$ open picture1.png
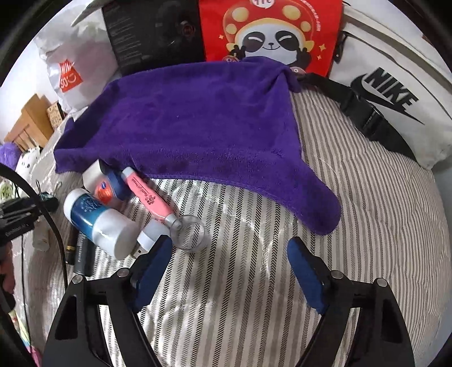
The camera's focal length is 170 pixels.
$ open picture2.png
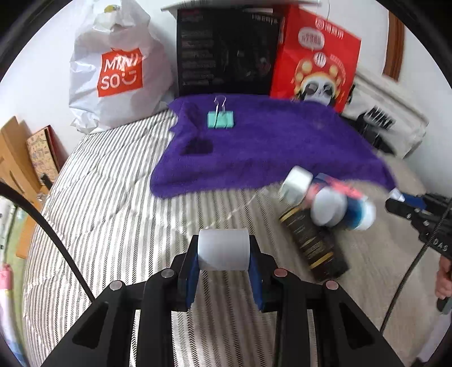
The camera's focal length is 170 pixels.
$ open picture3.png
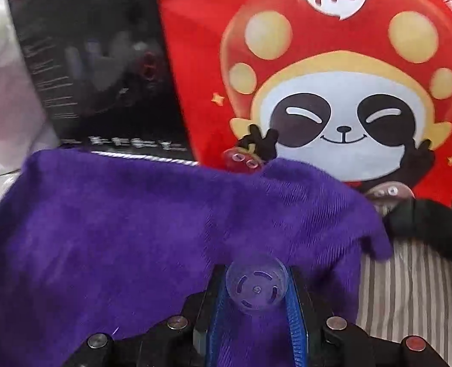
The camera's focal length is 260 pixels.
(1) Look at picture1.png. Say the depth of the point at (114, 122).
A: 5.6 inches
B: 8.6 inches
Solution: B
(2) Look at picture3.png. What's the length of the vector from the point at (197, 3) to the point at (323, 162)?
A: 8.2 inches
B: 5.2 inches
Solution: B
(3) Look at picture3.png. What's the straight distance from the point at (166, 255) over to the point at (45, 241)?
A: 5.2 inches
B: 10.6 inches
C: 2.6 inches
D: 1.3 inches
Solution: A
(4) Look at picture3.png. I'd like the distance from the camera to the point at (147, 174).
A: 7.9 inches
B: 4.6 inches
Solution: A
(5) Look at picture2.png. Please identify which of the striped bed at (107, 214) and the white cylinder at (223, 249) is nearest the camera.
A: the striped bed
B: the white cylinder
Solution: B
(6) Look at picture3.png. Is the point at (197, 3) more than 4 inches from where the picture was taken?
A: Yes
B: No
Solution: A
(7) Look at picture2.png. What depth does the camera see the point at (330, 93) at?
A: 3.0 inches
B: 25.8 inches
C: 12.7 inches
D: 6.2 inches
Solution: C
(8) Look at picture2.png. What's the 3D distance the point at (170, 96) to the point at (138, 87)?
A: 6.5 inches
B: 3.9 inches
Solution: B
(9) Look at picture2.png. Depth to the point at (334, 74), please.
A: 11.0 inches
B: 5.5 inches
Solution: A
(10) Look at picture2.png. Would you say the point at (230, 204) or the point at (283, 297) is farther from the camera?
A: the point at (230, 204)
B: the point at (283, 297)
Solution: A
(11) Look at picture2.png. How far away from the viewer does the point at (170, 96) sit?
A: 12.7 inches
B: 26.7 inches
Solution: A
